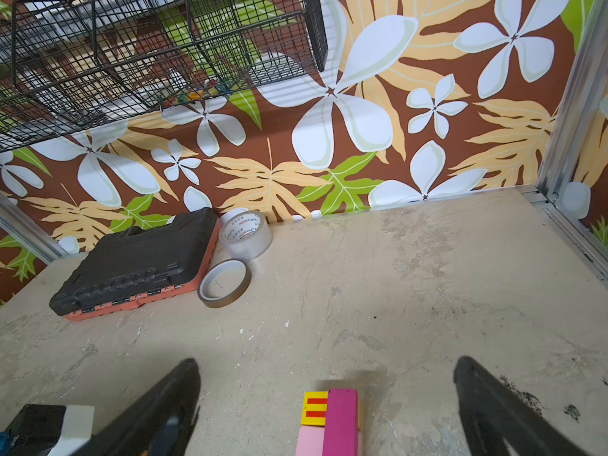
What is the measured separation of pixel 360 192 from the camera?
534 mm

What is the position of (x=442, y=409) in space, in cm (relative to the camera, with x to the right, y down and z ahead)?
(14.2, 17.4, 25.2)

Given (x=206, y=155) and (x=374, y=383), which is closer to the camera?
(x=374, y=383)

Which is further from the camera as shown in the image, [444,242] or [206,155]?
[206,155]

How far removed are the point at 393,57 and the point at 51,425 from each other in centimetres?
53.6

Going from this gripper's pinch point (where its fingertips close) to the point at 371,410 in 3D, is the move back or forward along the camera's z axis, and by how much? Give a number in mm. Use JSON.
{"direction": "forward", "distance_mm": 176}

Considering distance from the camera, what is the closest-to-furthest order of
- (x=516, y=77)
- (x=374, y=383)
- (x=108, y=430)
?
1. (x=108, y=430)
2. (x=374, y=383)
3. (x=516, y=77)

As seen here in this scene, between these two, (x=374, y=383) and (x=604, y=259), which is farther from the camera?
(x=604, y=259)

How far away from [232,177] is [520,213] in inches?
21.28

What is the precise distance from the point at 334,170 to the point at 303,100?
0.14 metres

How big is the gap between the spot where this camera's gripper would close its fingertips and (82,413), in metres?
0.25

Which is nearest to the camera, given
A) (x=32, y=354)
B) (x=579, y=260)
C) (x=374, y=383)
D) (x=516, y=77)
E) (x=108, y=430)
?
(x=108, y=430)

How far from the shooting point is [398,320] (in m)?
0.33

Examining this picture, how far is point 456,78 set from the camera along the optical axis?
38.5 cm

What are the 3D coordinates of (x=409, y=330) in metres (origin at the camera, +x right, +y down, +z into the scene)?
(0.137, 0.123, 0.318)

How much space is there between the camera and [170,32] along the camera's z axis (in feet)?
1.31

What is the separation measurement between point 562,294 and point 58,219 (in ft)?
3.39

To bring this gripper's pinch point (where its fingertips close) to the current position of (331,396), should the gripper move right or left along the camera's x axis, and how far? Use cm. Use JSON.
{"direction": "right", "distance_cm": 2.2}

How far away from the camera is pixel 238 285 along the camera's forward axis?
462 mm

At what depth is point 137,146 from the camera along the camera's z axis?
1.789 feet

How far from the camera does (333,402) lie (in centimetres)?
24.9

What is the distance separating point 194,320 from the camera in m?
0.44

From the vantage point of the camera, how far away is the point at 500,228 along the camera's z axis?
389 millimetres

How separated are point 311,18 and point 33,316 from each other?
0.74 m

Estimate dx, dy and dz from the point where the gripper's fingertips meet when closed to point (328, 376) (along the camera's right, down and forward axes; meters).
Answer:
(0.024, 0.119, 0.216)

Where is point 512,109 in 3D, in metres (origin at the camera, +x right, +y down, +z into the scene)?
(0.347, -0.185, 0.397)

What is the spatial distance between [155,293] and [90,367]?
12.8cm
